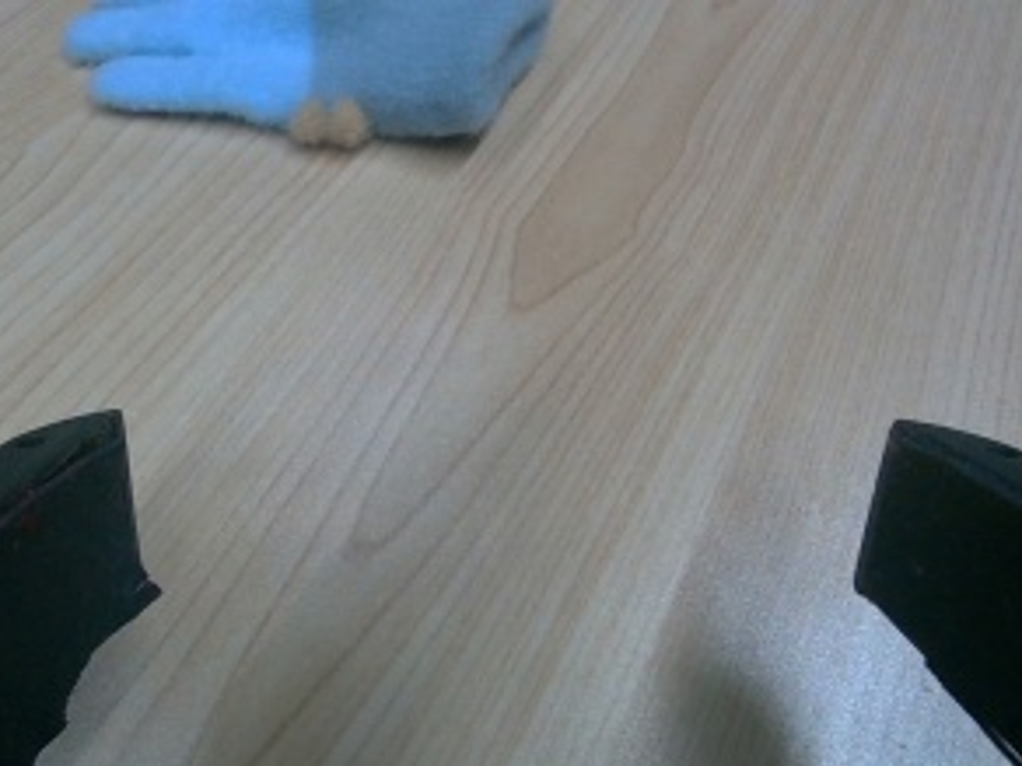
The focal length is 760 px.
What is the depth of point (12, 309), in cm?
15.7
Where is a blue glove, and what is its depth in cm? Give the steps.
Pixel: (341, 71)
Edges: (96, 73), (526, 73)
Size in pixels = 526 - 96 = 430 px
Actual size: about 11.0 cm
Distance = focal length * actual size / size in pixels = 760 * 11.0 / 430 = 19.4 cm
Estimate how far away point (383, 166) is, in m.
0.18
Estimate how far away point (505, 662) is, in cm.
11.3
